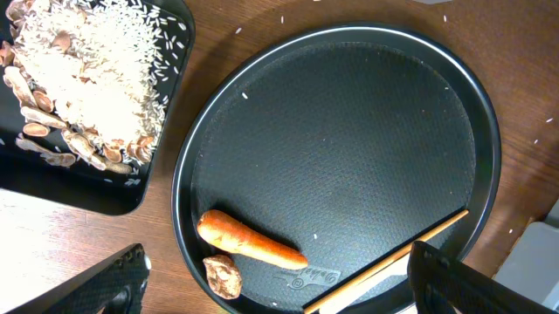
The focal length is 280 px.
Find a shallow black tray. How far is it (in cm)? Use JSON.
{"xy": [352, 152], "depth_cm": 30.4}
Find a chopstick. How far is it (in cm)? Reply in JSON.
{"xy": [379, 266], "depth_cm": 35.6}
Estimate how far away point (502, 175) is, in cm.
35.1
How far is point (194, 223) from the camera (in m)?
0.30
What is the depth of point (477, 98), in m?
0.30
